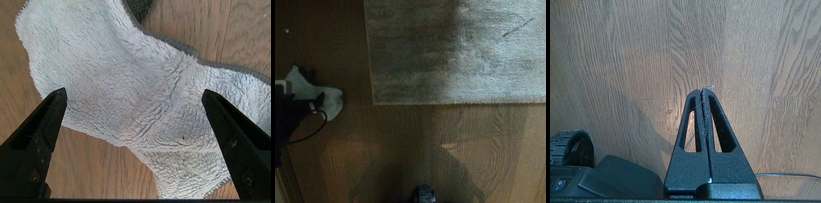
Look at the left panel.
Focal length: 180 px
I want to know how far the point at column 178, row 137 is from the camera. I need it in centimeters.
Somewhere near 13.5cm.

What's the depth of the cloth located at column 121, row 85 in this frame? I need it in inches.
Looks like 4.8in.

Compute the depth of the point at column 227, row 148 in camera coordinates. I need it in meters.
Depth: 0.091m.

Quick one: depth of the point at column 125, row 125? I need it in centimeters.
Its depth is about 13.0cm.

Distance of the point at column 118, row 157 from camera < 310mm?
yes

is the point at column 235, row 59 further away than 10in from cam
no

